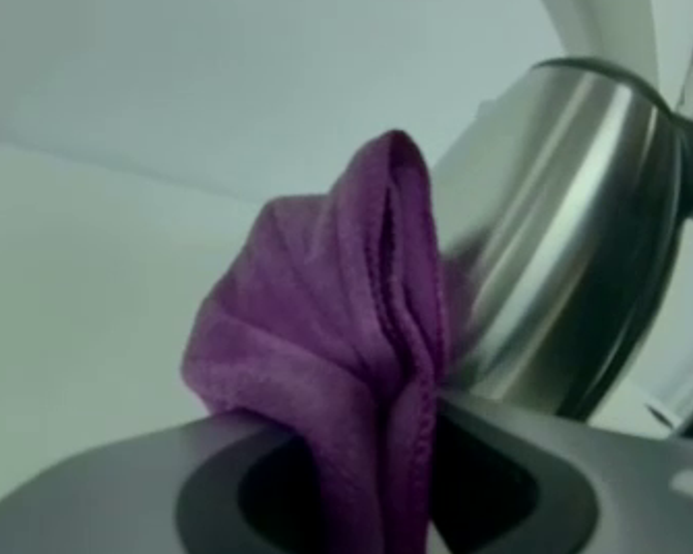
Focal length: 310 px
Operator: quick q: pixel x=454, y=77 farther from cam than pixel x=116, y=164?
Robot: yes
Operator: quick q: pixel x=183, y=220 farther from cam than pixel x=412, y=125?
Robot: no
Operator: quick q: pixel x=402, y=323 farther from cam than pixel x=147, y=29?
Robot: no
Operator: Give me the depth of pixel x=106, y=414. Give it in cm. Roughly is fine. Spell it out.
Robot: twenty-two centimetres
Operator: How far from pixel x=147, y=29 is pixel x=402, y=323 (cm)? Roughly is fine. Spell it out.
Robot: thirty-six centimetres
